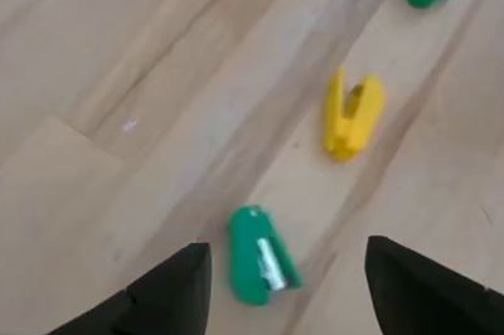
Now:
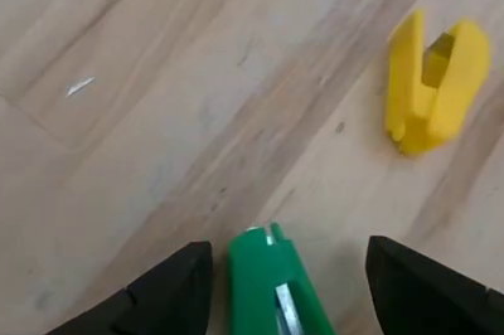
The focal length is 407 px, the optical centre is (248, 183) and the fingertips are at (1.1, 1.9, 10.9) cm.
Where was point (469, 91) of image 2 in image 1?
[371, 121]
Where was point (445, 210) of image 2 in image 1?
[365, 194]
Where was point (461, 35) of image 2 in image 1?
[367, 85]
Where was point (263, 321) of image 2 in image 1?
[250, 259]
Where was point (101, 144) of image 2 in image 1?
[146, 160]
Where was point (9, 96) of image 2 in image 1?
[87, 133]
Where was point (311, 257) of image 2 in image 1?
[282, 224]
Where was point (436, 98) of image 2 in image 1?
[351, 126]
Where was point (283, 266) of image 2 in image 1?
[264, 229]
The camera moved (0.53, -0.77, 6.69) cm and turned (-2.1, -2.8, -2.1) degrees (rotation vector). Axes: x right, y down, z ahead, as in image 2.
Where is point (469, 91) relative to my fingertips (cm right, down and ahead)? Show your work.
Same point in image 1: (371, 121)
Lens distortion: small
Without the rotation = (371, 121) rotated by (2.1, 2.8, 2.1) degrees = (396, 110)
Shift in x = 396 - 469 = -73 px
Pixels from centre = 396 - 248 = 148 px
Depth = (focal length * move right - pixels from centre * move ahead) / shift = (407 * 0.53 - 148 * 6.69) / (-73) = (215.71 - 990.12) / (-73) = -774.41 / (-73) = 10.6 cm
Right of the camera = (x - centre x) * depth / focal length = (469 - 248) * 10.6 / 407 = 5.8 cm
Down from the camera = (y - centre y) * depth / focal length = (91 - 183) * 10.6 / 407 = -2.4 cm
Offset = (right, down, depth) - fingertips = (5.8, -2.4, 10.6) - (1.1, 1.9, 10.9) = (4.7, -4.3, -0.3) cm
Between the fingers? no
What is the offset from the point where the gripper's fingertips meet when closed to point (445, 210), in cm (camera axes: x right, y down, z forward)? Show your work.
Same point in image 1: (365, 194)
Lens distortion: small
Without the rotation = (365, 194) rotated by (2.1, 2.8, 2.1) degrees = (387, 184)
Shift in x = 387 - 445 = -58 px
Pixels from centre = 387 - 248 = 139 px
Depth = (focal length * move right - pixels from centre * move ahead) / shift = (407 * 0.53 - 139 * 6.69) / (-58) = (215.71 - 929.91) / (-58) = -714.2 / (-58) = 12.3 cm
Right of the camera = (x - centre x) * depth / focal length = (445 - 248) * 12.3 / 407 = 6.0 cm
Down from the camera = (y - centre y) * depth / focal length = (210 - 183) * 12.3 / 407 = 0.8 cm
Offset = (right, down, depth) - fingertips = (6.0, 0.8, 12.3) - (1.1, 1.9, 10.9) = (4.9, -1.1, 1.4) cm
Between the fingers? no
